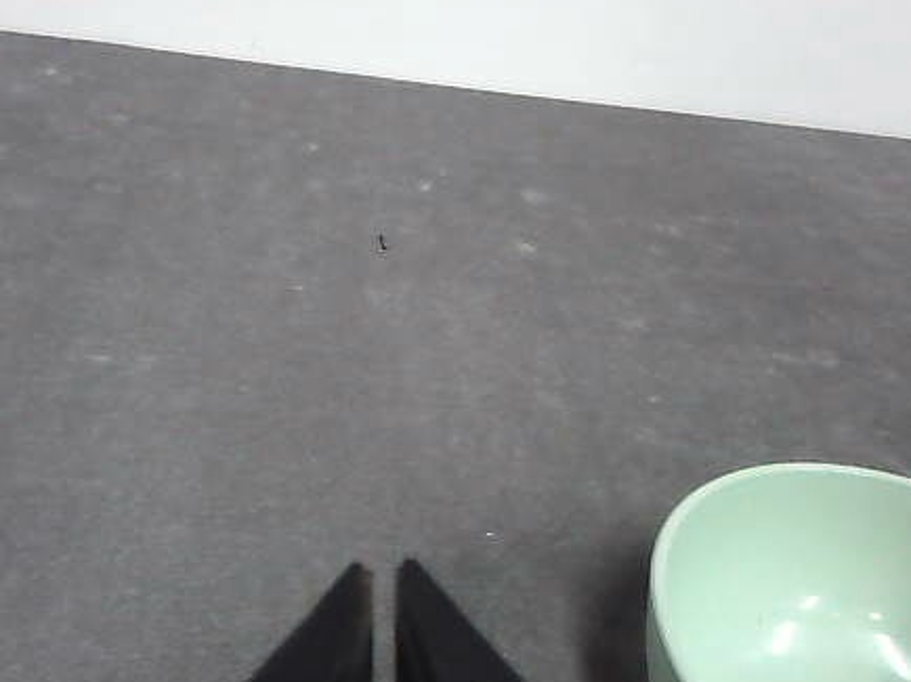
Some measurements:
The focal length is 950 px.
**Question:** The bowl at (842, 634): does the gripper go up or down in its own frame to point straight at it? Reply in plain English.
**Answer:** Go down.

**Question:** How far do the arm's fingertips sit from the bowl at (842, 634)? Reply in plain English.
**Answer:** The bowl is 0.226m away.

